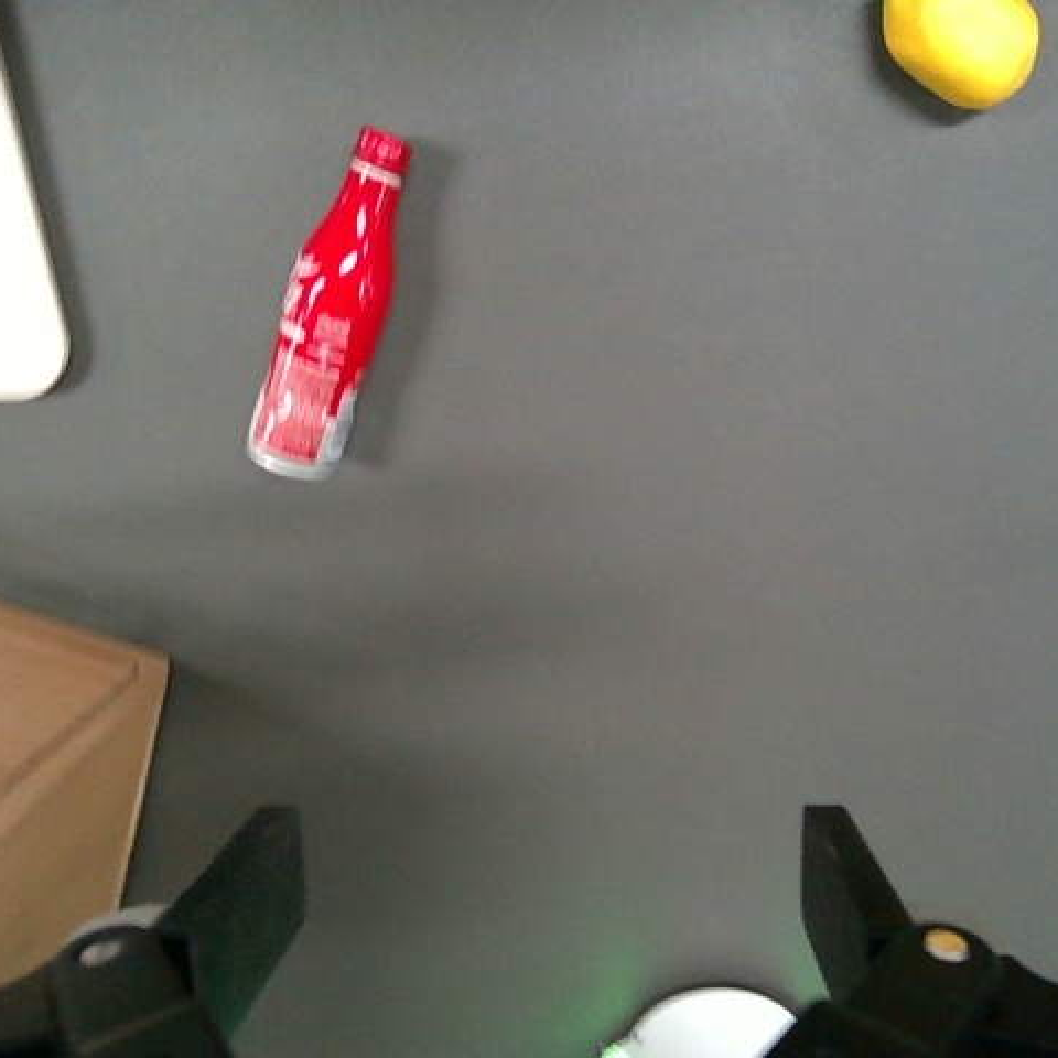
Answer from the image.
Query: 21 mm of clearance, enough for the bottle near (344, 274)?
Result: no
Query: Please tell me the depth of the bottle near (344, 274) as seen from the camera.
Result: 44.0 cm
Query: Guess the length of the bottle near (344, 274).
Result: 18.8 cm
